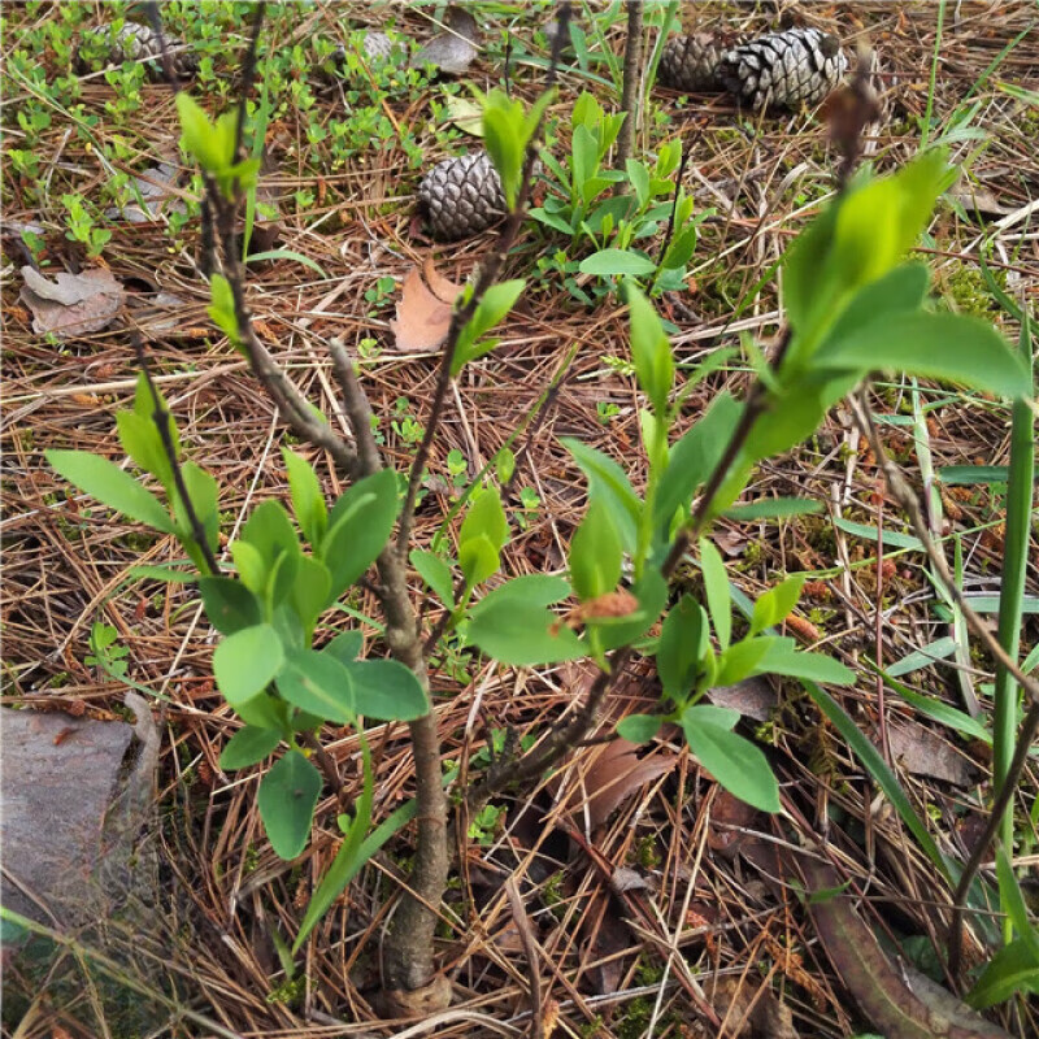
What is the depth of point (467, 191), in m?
0.615
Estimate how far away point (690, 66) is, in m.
0.736
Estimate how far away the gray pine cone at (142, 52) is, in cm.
71.8
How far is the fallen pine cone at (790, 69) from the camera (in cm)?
70.9
